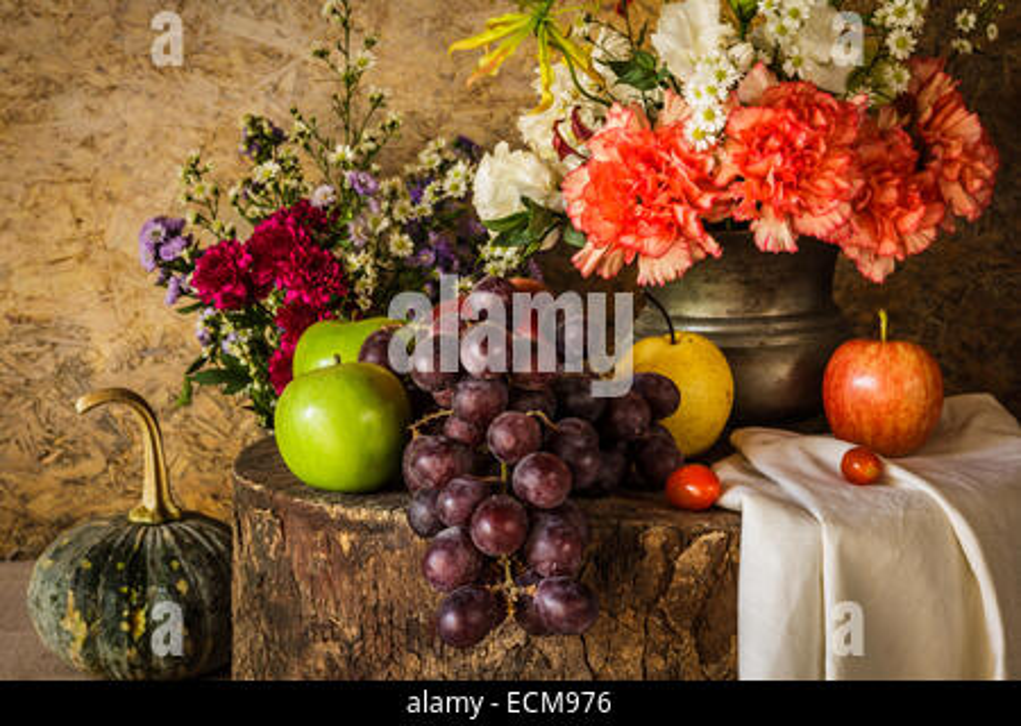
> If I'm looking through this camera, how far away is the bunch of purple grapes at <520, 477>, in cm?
76.8 cm
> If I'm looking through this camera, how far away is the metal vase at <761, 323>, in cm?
96.0 cm
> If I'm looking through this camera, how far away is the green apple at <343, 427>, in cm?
82.4 cm
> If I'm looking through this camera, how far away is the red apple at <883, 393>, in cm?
88.5 cm
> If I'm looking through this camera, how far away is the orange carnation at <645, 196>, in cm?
86.1 cm
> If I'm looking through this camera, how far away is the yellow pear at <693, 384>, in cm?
90.0 cm
